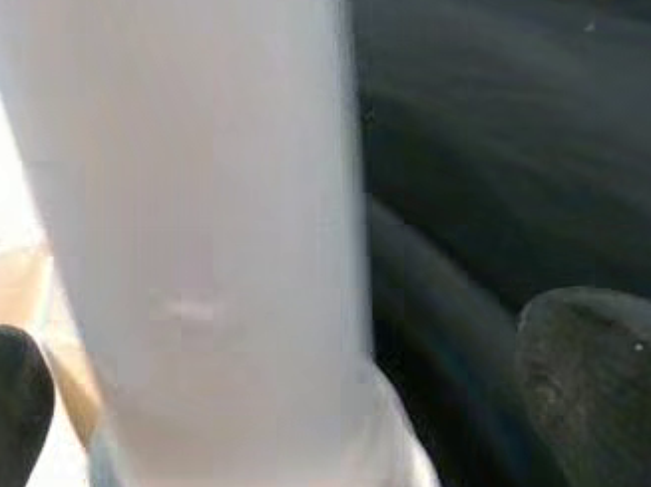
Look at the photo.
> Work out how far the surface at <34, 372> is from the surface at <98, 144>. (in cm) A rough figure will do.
Approximately 4 centimetres.
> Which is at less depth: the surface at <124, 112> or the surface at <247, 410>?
The surface at <124, 112>.
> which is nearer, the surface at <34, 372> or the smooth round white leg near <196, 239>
The smooth round white leg near <196, 239>.
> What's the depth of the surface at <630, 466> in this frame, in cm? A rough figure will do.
Approximately 8 centimetres.
